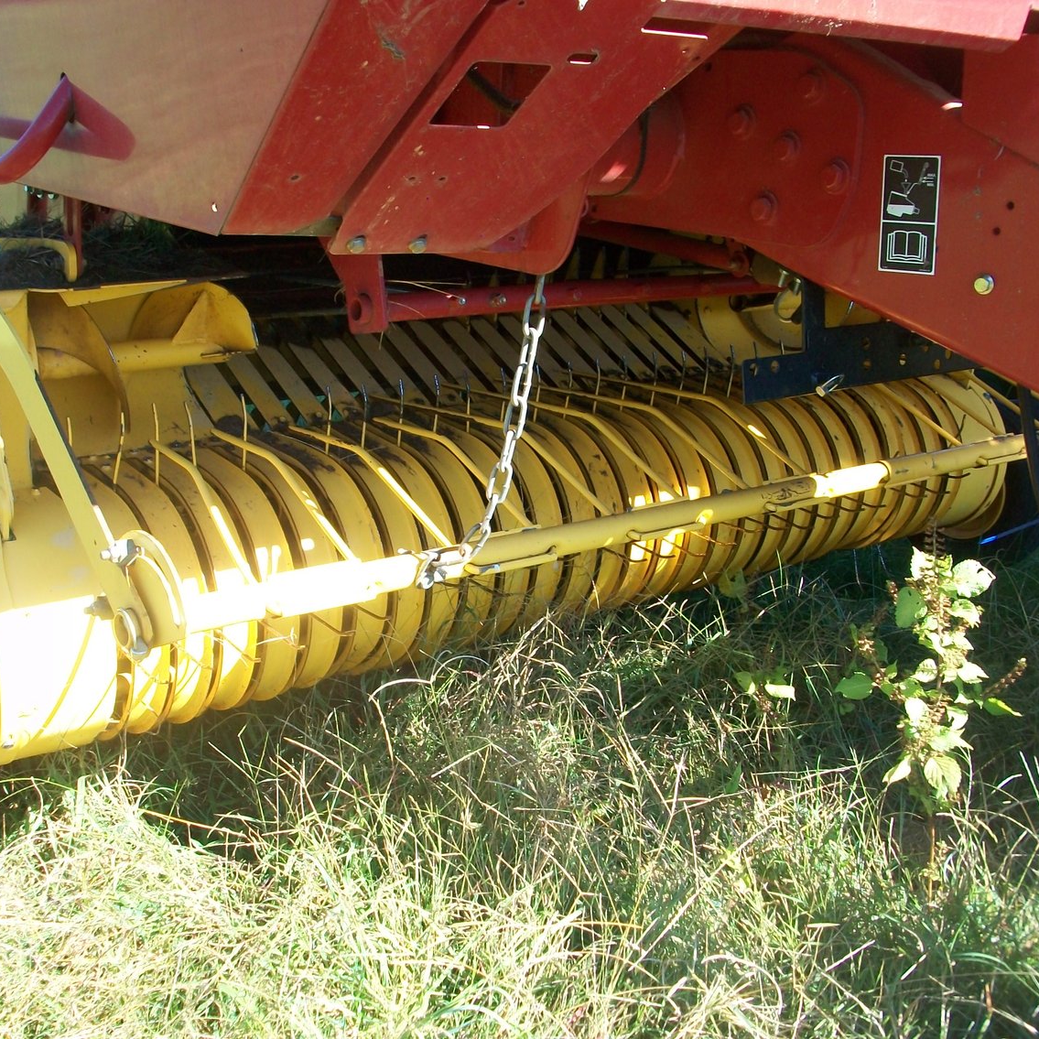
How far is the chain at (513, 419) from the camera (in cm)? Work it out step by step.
Edges: (545, 275), (420, 587)
Actual size ≈ 40.8 cm
Size in pixels = √((545 − 420)² + (587 − 275)²) = 336 px
Focal length ≈ 1360 px
Depth = focal length × actual size / size in pixels = 1360 × 40.8 / 336 = 165.1 cm
